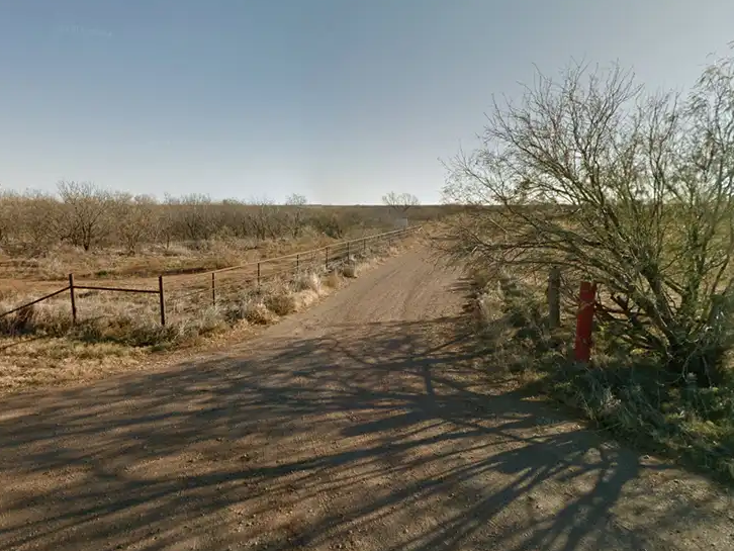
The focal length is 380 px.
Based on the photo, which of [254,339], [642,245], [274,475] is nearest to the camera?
[274,475]

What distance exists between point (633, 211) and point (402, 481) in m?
5.09

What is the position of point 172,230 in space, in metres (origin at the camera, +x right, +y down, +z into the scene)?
(-18.49, -4.29, 35.75)

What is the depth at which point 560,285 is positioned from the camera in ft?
23.9

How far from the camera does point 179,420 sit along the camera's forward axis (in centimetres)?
441

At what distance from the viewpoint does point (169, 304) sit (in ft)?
32.3

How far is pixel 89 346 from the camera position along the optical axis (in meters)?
6.92

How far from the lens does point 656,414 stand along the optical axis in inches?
178

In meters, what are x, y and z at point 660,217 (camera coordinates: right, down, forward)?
(4.30, -0.84, 5.55)

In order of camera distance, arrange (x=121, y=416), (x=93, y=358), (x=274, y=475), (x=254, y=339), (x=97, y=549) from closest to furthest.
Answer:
(x=97, y=549) < (x=274, y=475) < (x=121, y=416) < (x=93, y=358) < (x=254, y=339)

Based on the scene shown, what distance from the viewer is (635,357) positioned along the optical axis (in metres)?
6.43

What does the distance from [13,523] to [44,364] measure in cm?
427

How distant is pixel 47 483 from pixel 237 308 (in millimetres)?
5970

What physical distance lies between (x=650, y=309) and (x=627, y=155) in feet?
7.79

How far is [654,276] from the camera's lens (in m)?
5.54

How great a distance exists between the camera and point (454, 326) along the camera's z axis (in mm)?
8592

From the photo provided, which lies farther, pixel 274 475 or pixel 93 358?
pixel 93 358

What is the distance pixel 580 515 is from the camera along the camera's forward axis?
2.93 m

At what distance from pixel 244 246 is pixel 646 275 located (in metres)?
30.0

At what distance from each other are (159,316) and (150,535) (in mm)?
6054

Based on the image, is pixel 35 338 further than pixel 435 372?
Yes

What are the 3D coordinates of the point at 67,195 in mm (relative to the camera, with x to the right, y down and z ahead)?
(-21229, -5632, 26662)

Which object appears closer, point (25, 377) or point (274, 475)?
point (274, 475)
